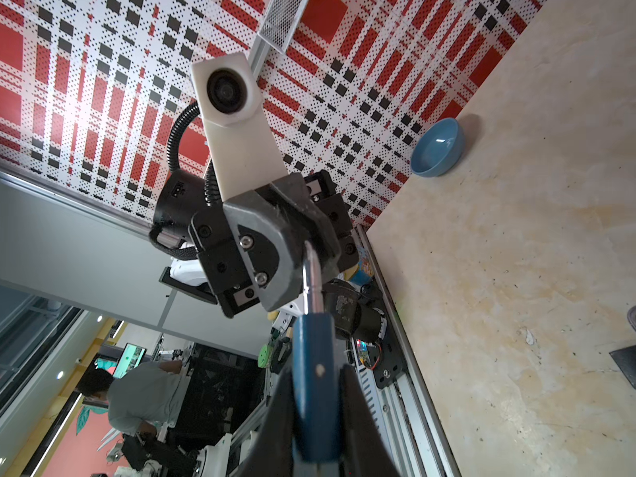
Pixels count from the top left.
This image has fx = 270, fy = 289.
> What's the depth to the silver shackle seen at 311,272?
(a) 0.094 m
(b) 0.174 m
a
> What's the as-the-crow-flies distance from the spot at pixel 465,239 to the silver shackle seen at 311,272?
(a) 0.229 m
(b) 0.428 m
b
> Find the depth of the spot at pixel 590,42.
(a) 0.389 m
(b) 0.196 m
a
